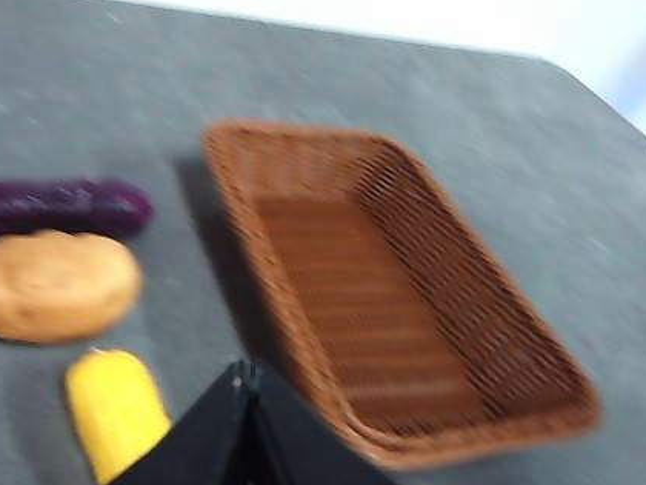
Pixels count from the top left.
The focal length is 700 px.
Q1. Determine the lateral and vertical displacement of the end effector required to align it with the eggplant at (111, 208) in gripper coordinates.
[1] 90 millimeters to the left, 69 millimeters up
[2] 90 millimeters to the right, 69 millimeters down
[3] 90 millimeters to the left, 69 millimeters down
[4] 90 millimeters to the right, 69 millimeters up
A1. [3]

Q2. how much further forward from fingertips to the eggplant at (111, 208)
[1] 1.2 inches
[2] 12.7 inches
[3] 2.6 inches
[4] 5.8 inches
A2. [2]

